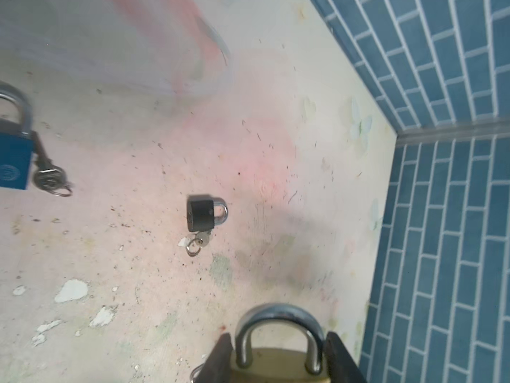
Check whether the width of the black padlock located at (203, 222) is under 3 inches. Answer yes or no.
yes
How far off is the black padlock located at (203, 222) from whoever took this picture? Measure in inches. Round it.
about 11 inches
